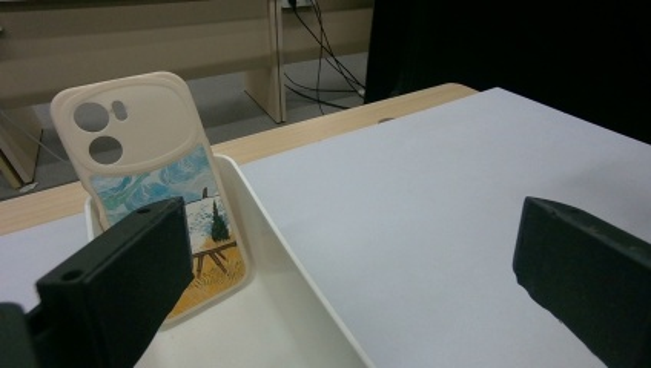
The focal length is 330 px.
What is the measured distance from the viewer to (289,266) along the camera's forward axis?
188 mm

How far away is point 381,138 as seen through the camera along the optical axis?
46.8 centimetres

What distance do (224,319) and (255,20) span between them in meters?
1.55

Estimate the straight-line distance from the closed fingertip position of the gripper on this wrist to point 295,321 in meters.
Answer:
0.14

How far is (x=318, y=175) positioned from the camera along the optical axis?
0.40m

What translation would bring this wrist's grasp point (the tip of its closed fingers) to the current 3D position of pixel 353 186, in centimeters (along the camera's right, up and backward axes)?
(2.4, 0.6, -26.8)

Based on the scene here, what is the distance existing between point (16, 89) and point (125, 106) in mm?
1494

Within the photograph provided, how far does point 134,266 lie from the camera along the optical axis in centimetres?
6.7

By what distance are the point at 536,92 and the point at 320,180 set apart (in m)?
1.06

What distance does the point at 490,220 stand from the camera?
343mm

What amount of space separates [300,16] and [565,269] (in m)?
1.70

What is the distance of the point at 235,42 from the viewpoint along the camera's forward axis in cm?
153.6

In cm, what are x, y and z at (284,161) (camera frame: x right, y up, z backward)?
(-5.0, 2.9, -41.6)

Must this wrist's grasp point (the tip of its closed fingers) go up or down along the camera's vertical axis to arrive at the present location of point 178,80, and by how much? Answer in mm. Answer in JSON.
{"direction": "up", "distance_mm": 79}

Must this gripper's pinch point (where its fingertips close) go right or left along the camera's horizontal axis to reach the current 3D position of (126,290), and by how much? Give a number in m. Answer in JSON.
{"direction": "left", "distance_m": 0.048}

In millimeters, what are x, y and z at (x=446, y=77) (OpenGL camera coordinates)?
(515, 456, -1410)

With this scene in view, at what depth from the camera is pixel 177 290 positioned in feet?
0.27

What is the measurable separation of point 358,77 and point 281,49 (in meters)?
0.68

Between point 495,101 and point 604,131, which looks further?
point 495,101

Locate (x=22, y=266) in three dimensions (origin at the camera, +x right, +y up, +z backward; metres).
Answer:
(-0.260, -0.070, -0.284)

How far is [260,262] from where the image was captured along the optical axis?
0.27 metres

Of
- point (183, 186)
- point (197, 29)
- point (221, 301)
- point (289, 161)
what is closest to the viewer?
point (183, 186)

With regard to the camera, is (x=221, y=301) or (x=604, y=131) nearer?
(x=221, y=301)

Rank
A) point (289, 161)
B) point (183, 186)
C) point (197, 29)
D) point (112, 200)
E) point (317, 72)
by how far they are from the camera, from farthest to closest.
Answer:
point (317, 72), point (197, 29), point (289, 161), point (183, 186), point (112, 200)

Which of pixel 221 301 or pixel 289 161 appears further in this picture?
pixel 289 161

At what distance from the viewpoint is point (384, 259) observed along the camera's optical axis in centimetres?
29.9

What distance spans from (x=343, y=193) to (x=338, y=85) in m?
1.96
